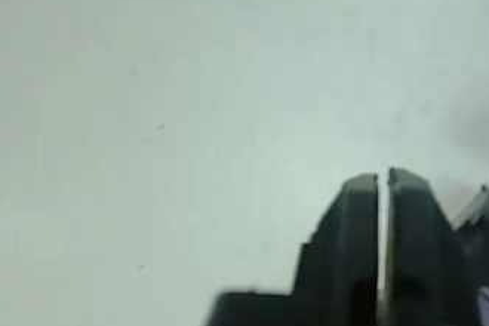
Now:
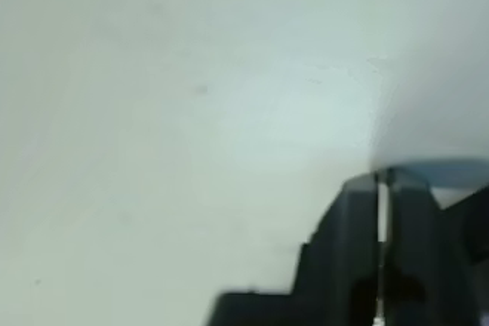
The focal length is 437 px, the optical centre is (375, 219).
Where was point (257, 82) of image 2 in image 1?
[451, 190]
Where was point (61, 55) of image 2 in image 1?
[306, 114]
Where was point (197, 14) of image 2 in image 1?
[435, 131]
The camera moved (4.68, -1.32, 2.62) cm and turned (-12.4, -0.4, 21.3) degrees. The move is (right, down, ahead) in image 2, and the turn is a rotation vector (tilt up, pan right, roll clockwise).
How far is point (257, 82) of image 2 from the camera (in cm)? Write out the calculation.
In image 1: (451, 190)
Lens distortion: small
Corrected for the turn = (451, 190) rotated by (12.4, 0.4, -21.3) degrees = (423, 66)
Shift in x = 423 − 257 = 166 px
Pixels from centre = 423 − 375 = 48 px
Depth = (focal length × move right − pixels from centre × move ahead) ÷ shift = (437 × 4.68 − 48 × 2.62) ÷ 166 = (2045.16 − 125.76) ÷ 166 = 1919.4 ÷ 166 = 11.6 cm
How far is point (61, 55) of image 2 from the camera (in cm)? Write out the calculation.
In image 1: (306, 114)
Lens distortion: small
Corrected for the turn = (306, 114) rotated by (12.4, 0.4, -21.3) degrees = (250, 45)
Shift in x = 250 − 61 = 189 px
Pixels from centre = 250 − 375 = -125 px
Depth = (focal length × move right − pixels from centre × move ahead) ÷ shift = (437 × 4.68 − (-125) × 2.62) ÷ 189 = (2045.16 − (-327.5)) ÷ 189 = 2372.66 ÷ 189 = 12.6 cm
